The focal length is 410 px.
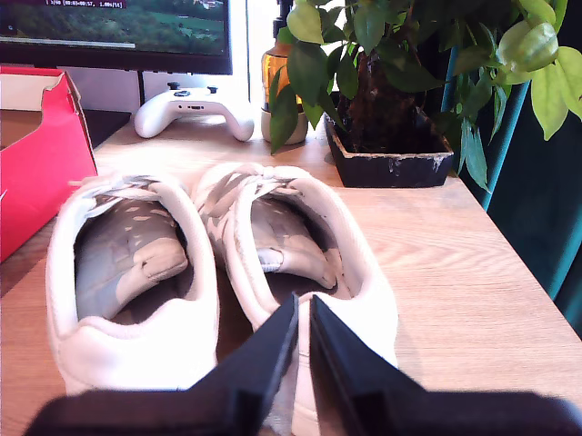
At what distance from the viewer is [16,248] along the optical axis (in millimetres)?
342

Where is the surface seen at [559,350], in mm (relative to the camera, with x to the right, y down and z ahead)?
(175, 88, 276)

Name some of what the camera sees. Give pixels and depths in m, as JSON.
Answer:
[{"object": "potted plant", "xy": [391, 101], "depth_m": 0.472}, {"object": "white game controller", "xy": [193, 111], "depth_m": 0.564}, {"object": "amber bottle", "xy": [277, 68], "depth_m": 0.487}, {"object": "wooden table", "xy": [473, 273], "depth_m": 0.339}, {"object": "white shoes", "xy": [291, 246], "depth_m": 0.271}]

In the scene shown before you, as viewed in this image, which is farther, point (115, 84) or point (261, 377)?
point (115, 84)

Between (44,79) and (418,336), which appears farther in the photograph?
(44,79)

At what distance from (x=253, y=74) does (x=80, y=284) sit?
0.411 m

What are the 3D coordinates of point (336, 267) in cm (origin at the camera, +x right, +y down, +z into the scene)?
(2.6, 3.3, 27.4)

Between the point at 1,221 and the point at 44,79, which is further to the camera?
the point at 44,79

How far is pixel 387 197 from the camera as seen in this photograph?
439mm

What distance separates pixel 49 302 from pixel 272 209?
146 millimetres

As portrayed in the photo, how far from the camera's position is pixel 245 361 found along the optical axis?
3.46 inches

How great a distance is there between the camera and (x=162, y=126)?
1.847ft

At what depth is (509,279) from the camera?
1.096 feet

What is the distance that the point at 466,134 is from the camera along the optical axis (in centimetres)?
46.5

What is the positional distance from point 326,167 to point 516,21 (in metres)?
0.235

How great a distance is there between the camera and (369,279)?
221 millimetres

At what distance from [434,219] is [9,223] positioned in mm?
370

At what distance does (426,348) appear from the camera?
27.6cm
